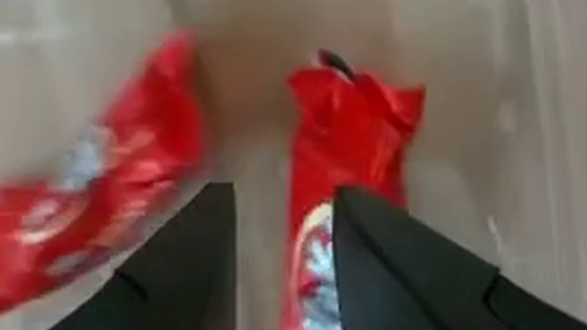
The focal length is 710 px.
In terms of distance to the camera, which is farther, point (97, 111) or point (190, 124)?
point (97, 111)

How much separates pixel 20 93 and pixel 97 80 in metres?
0.022

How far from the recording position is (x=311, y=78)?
15.9 centimetres

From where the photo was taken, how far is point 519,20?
16.3 centimetres

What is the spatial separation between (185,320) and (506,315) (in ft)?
0.098

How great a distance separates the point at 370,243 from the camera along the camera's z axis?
0.087m

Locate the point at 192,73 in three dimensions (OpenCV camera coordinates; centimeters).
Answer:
(-2.5, -2.3, 17.3)

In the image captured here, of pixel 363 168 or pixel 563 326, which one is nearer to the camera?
pixel 563 326

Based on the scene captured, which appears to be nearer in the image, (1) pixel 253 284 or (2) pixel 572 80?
(2) pixel 572 80

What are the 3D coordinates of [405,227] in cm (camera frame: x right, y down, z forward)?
(1.4, 0.8, 9.2)

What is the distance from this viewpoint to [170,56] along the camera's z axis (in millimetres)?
165

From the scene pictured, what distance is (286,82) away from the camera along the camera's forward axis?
0.567 feet

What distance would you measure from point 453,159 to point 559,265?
35 mm

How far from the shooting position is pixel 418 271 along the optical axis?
0.259ft

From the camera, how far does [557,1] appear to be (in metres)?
0.161

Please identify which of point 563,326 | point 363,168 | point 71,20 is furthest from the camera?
point 71,20

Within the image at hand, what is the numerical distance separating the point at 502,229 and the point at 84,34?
0.371 feet

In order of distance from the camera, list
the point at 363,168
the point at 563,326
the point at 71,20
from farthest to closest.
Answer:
the point at 71,20 > the point at 363,168 > the point at 563,326

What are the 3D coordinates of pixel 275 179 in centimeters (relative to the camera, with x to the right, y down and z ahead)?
(-0.5, 0.3, 18.0)

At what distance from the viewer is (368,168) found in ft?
0.503

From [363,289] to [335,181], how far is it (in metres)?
0.066

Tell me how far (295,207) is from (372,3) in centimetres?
5.0

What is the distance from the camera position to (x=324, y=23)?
168 millimetres
